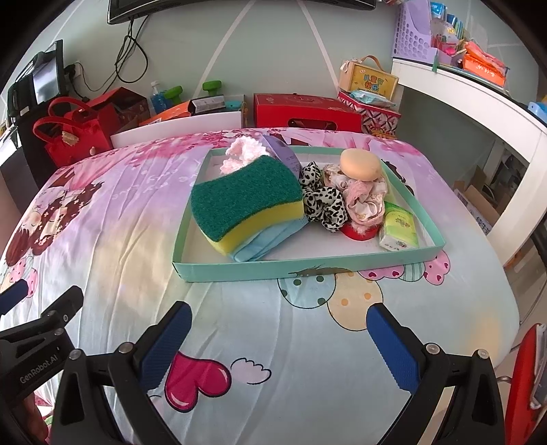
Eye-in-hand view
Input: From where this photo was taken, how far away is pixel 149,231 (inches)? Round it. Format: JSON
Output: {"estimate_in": 9}
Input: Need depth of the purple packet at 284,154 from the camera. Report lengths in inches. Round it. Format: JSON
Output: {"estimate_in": 8}
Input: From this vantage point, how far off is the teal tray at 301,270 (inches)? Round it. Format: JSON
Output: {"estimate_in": 7}
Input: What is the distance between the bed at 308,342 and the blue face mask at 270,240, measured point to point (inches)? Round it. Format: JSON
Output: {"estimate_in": 4}
